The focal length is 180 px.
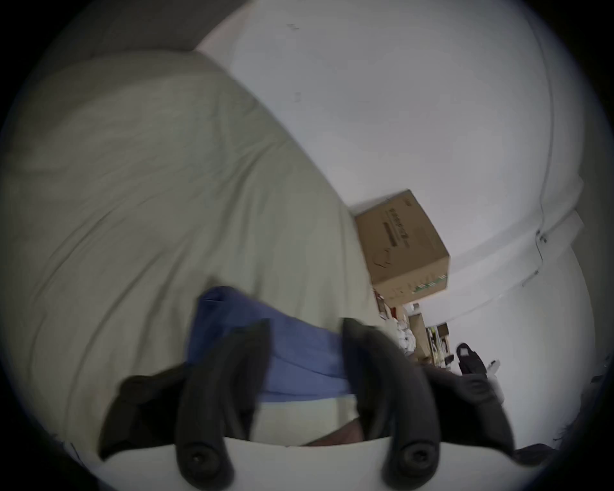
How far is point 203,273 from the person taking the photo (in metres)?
0.203

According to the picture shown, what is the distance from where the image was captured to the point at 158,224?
16.8 cm

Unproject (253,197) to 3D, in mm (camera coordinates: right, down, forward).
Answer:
(-107, -98, 351)

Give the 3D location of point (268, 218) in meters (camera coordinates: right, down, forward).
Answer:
(-0.080, -0.056, 0.370)

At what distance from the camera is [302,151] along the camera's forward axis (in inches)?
31.79

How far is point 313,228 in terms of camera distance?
558mm

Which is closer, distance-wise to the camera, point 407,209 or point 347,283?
point 347,283

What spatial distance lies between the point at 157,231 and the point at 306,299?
0.306 meters

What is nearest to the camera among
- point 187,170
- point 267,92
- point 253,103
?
point 187,170

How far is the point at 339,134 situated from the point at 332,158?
159 mm

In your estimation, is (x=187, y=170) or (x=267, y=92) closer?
(x=187, y=170)

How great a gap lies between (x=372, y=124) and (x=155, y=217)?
1074 millimetres

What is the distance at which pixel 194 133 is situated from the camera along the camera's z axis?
251mm

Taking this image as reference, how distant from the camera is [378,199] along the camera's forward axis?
1260mm

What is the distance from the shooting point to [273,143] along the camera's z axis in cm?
54.0

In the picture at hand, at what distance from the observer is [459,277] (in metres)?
2.043

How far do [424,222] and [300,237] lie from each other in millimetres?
983

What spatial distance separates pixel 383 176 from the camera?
110.2 cm

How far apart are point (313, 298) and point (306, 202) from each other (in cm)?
31.8

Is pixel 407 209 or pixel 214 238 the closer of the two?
pixel 214 238

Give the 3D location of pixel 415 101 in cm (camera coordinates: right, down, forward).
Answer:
(59.9, -79.7, 68.0)

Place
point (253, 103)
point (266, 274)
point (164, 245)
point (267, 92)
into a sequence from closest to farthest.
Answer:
point (164, 245) < point (266, 274) < point (253, 103) < point (267, 92)

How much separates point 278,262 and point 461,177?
59.83 inches
